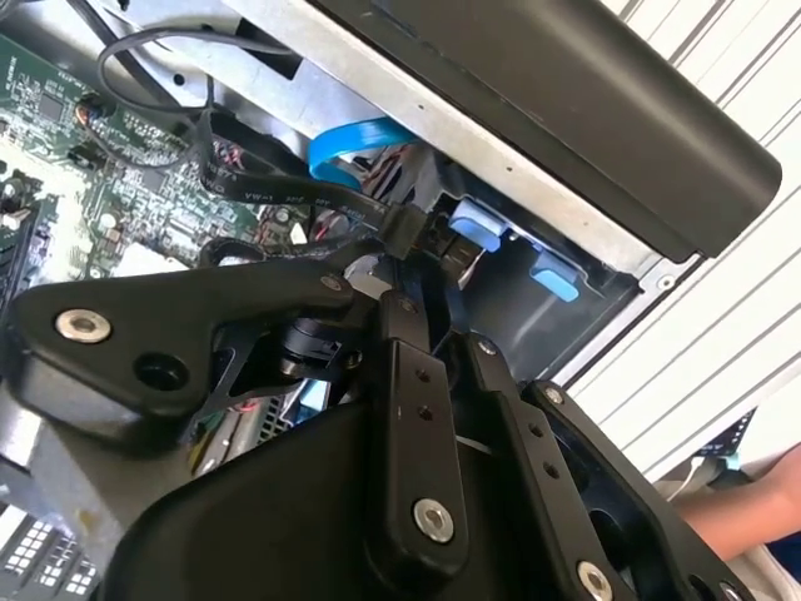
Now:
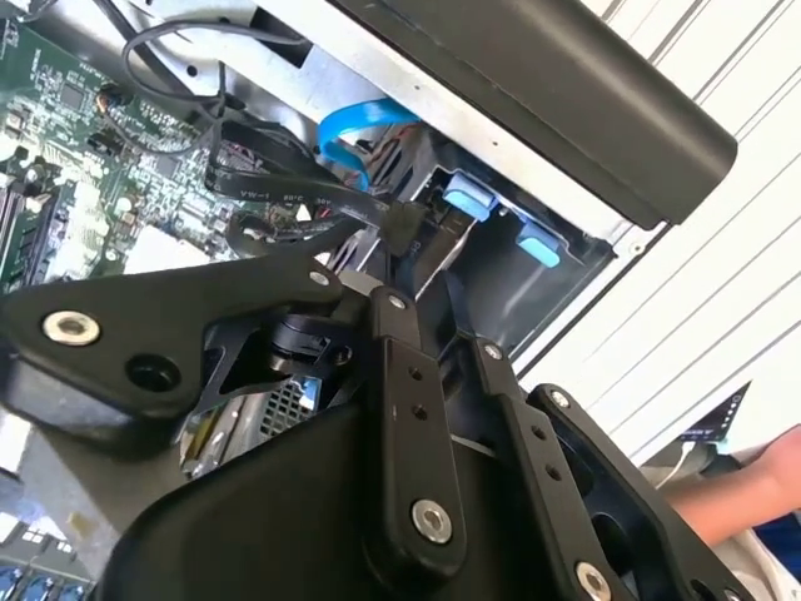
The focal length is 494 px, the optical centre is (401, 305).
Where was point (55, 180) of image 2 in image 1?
[35, 195]
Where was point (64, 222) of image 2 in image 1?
[45, 238]
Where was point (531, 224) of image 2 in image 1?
[546, 254]
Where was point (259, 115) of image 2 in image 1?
[251, 125]
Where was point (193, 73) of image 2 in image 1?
[180, 82]
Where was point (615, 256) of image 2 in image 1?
[640, 291]
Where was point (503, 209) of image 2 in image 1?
[514, 234]
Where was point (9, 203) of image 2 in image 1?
out of view
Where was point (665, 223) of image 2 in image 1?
[698, 256]
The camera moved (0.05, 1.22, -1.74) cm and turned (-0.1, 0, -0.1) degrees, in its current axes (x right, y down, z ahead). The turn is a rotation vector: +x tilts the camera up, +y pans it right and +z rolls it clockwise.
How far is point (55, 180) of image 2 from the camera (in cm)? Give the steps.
In image 1: (35, 195)
Lens distortion: small
Corrected for the turn = (35, 195) rotated by (0.1, 0, 0.1) degrees = (35, 193)
Shift in x = 35 - 55 = -20 px
Pixels from centre = 35 - 401 = -366 px
Depth = (focal length * move right - pixels from centre * move ahead) / shift = (494 * 0.05 - (-366) * (-1.74)) / (-20) = (24.7 - 636.84) / (-20) = -612.14 / (-20) = 30.6 cm
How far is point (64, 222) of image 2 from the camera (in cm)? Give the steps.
In image 1: (45, 238)
Lens distortion: small
Corrected for the turn = (45, 238) rotated by (0.1, 0, 0.1) degrees = (45, 237)
Shift in x = 45 - 64 = -19 px
Pixels from centre = 45 - 401 = -356 px
Depth = (focal length * move right - pixels from centre * move ahead) / shift = (494 * 0.05 - (-356) * (-1.74)) / (-19) = (24.7 - 619.44) / (-19) = -594.74 / (-19) = 31.3 cm
